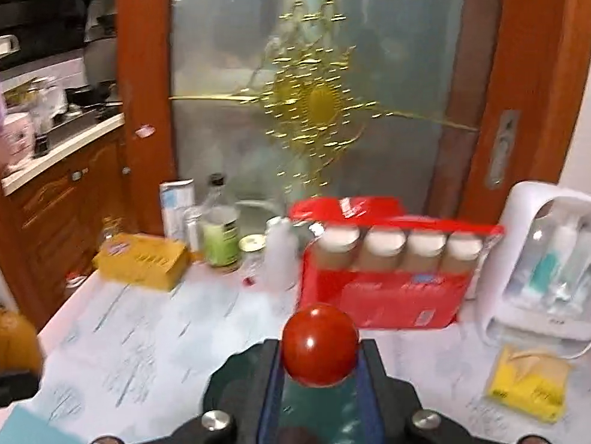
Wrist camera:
Query: Would a photo of the yellow tissue pack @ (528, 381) taken from the same distance as one of the red tomato @ (318, 340) show it smaller?
Result: No.
Query: Which vertical rule-of-thirds line is the yellow tissue pack farther from: left or right?
Result: Left.
Query: In a depth map from this camera where larger values mean farther, would the yellow tissue pack have a smaller value than the red tomato @ (318, 340)?
Result: No.
Query: If a lid made to fit the yellow tissue pack were put over the red tomato @ (318, 340), would it be too small?
Result: No.
Query: Say someone nudges the yellow tissue pack straight toward the middle of the picture. Would it slide left or right?
Result: Left.
Query: Would the yellow tissue pack lead if the yellow tissue pack and the red tomato @ (318, 340) got reeled in toward the camera together?
Result: No.
